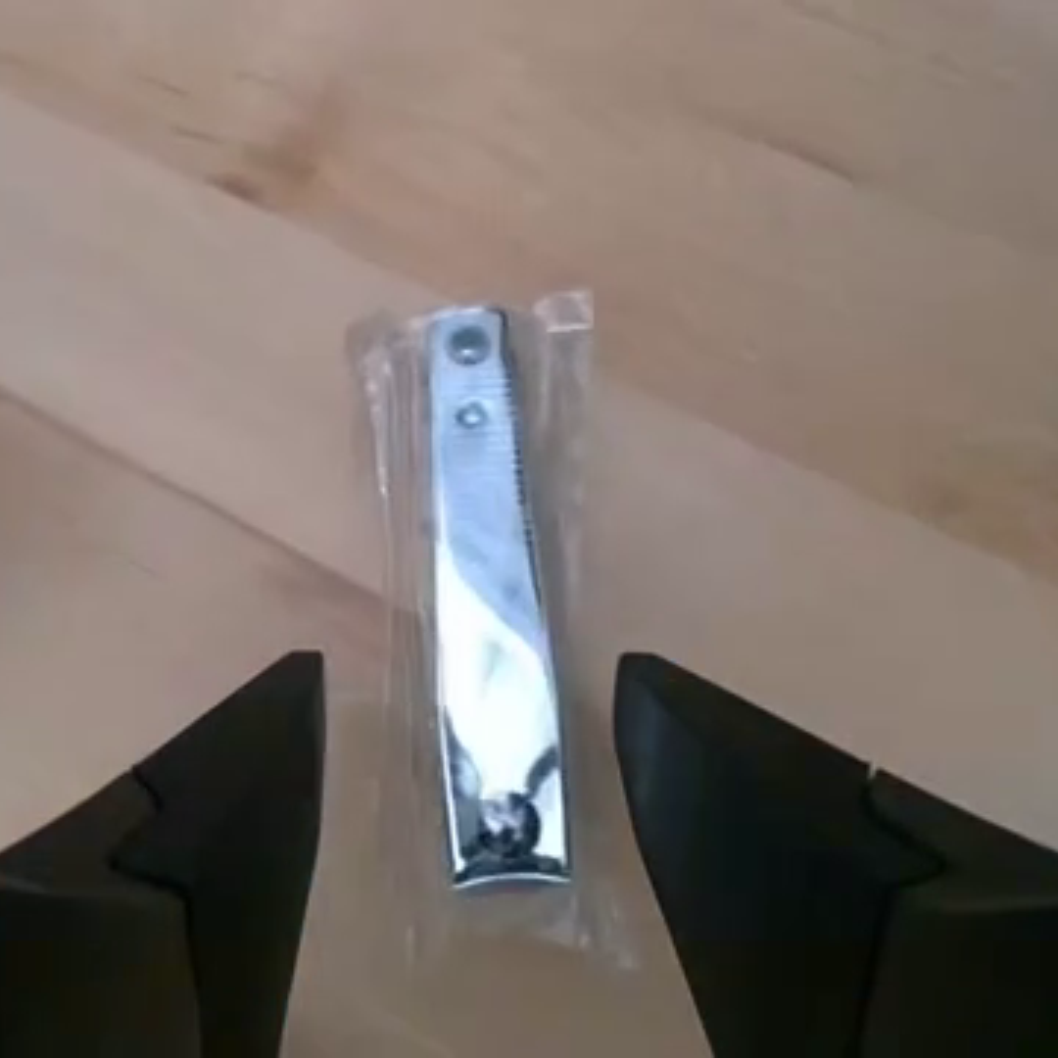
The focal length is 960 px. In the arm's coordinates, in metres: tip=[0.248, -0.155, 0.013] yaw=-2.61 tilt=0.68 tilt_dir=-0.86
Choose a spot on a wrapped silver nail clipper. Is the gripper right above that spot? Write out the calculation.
Wrapped silver nail clipper: at (483, 639)
Where the gripper would land: (484, 721)
Gap right in the image ≈ -0.001 m
Gap up in the image ≈ 0.011 m
Image right, in the arm's axes = (cos(yaw), sin(yaw)) = (cos(-2.61), sin(-2.61)) = (-0.862, -0.507)
Image up, in the arm's axes = (-sin(yaw), cos(yaw)) = (0.507, -0.862)
Move = gap right × image right + gap up × image up = -0.001 × (-0.862, -0.507) + 0.011 × (0.507, -0.862) = (0.006, -0.009) m
New position = tip + move = (0.248, -0.155) + (0.006, -0.009) = (0.254, -0.164) m
Length of the move = √(0.006² + (-0.009)²) = 0.011 m
Lined up (within 0.02 m)? 0.011 < 0.02, so yes
